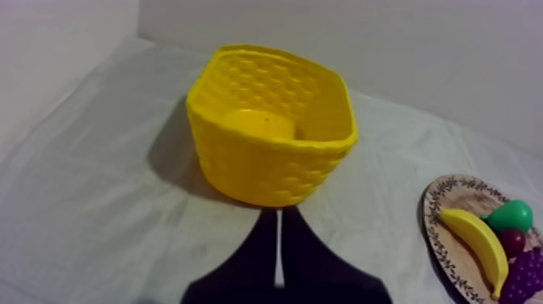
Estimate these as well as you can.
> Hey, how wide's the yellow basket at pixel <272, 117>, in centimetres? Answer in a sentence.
Measured across, the yellow basket at pixel <272, 117> comes to 17.9 cm.
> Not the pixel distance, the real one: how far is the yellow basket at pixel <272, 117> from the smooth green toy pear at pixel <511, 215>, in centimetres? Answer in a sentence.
Going straight from the yellow basket at pixel <272, 117> to the smooth green toy pear at pixel <511, 215> covers 44.7 cm.
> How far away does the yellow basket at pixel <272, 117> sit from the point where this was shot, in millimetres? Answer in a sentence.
In camera coordinates, the yellow basket at pixel <272, 117> has a depth of 524 mm.
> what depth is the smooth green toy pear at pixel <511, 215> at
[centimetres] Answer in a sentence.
The z-distance from the camera to the smooth green toy pear at pixel <511, 215> is 39.8 cm.
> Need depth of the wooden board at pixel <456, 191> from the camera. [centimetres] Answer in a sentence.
The wooden board at pixel <456, 191> appears at a camera distance of 48.2 cm.
